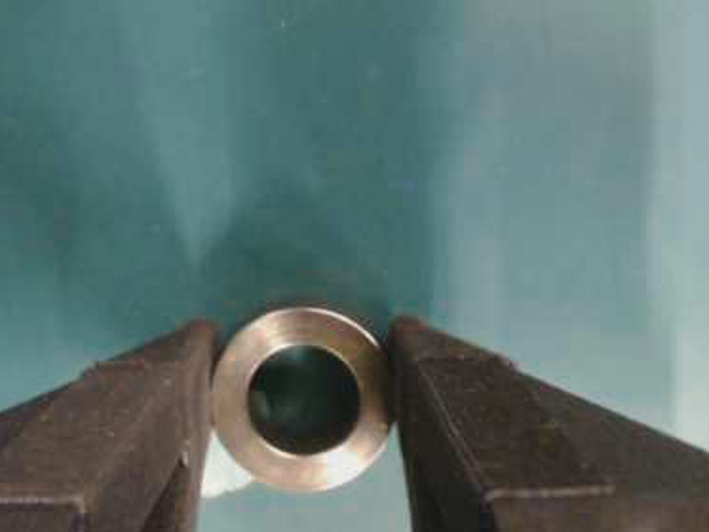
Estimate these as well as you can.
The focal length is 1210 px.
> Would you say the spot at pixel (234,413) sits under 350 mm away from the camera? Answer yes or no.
yes
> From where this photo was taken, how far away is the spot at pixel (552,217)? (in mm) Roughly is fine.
153
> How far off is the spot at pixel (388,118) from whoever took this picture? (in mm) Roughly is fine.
150
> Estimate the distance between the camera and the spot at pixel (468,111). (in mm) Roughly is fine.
151
